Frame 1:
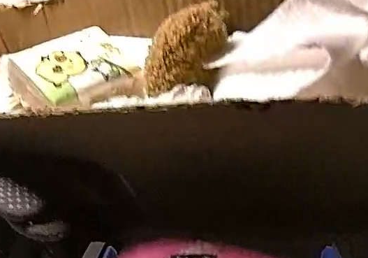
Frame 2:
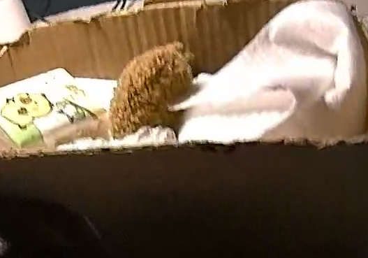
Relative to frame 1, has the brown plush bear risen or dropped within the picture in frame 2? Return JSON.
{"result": "dropped"}

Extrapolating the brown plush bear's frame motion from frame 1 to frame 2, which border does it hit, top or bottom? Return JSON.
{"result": "bottom"}

